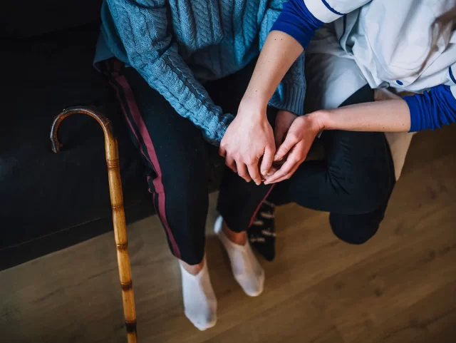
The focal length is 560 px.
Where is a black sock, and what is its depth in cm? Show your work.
Location: (263, 232)
Edges: (264, 202), (266, 259)
Apparent size = √((266 − 264)² + (259 − 202)²) = 57 px
Physical size ≈ 15.6 cm
Distance from the camera = focal length × physical size / apparent size = 560 × 15.6 / 57 = 153.3 cm
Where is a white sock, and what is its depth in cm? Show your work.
Location: (242, 263)
Edges: (216, 219), (261, 293)
Apparent size = √((261 − 216)² + (293 − 219)²) = 87 px
Physical size ≈ 22.5 cm
Distance from the camera = focal length × physical size / apparent size = 560 × 22.5 / 87 = 144.8 cm
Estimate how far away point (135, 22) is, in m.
1.099
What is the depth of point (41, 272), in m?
1.440
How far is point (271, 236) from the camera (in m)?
1.544
